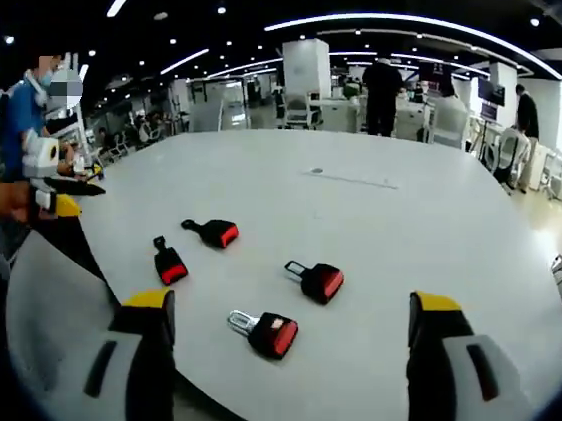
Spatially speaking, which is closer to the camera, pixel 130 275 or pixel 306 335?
pixel 306 335

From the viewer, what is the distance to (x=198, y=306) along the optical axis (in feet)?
0.918

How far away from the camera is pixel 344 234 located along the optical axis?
0.401 meters

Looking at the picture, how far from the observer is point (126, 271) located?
33.6 cm

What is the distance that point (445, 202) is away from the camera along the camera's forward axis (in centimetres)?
45.2

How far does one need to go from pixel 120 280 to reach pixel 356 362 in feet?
1.408

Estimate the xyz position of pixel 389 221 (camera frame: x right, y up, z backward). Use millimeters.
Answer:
(236, -26, -417)

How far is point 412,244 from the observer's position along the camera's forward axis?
35.0 cm

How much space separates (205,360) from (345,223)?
360mm

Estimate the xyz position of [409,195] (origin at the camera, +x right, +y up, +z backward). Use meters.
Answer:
(0.353, 0.038, -0.503)

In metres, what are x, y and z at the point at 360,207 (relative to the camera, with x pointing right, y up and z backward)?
(0.188, 0.006, -0.475)

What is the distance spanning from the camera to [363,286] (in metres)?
0.292

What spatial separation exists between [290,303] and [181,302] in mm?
171

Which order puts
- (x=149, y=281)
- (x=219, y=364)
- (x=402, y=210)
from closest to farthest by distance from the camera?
1. (x=219, y=364)
2. (x=149, y=281)
3. (x=402, y=210)

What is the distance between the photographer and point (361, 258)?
0.341m

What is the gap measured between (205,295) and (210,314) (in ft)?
0.125

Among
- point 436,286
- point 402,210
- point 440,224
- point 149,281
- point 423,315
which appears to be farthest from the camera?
point 402,210

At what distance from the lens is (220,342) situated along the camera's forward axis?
0.230 m

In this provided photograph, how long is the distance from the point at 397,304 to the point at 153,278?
0.412m

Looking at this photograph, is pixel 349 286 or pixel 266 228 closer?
pixel 349 286

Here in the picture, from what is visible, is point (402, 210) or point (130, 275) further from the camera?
point (402, 210)

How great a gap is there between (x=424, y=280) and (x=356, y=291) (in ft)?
0.404

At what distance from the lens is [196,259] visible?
0.369 m
